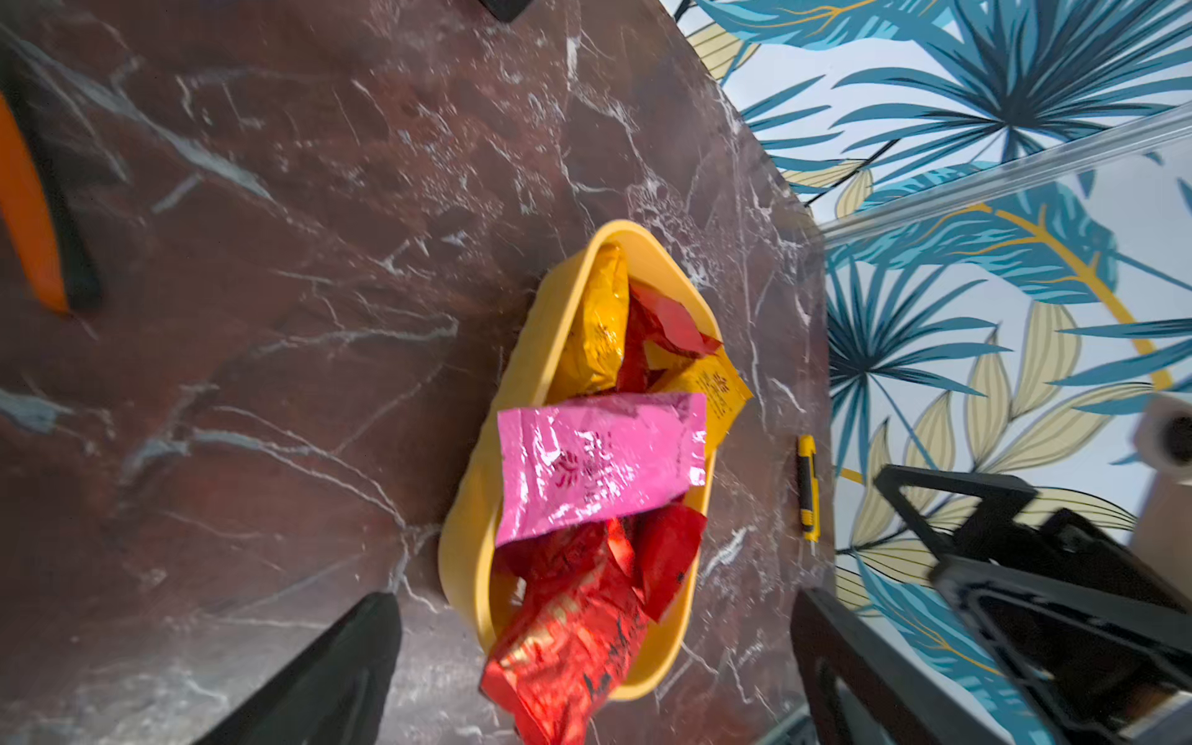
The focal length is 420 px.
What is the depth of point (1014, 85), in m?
0.55
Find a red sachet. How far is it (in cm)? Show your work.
Position in the image: (668, 529)
Endpoints: (637, 549), (688, 570)
Size in the image = √((688 − 637)² + (570 − 549)²) = 55 px
Physical size ≈ 2.7 cm
Depth = focal length × physical size / size in the image = 420 × 2.7 / 55 = 20.6 cm
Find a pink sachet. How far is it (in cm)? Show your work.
Position in the image: (602, 456)
Endpoints: (589, 397), (608, 519)
Size in the image = √((608 − 589)² + (519 − 397)²) = 123 px
Physical size ≈ 5.3 cm
Depth = focal length × physical size / size in the image = 420 × 5.3 / 123 = 18.1 cm
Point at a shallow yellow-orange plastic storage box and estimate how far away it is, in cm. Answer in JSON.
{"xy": [478, 591], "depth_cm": 16.8}
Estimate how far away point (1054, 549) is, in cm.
22.7
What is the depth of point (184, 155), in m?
0.17
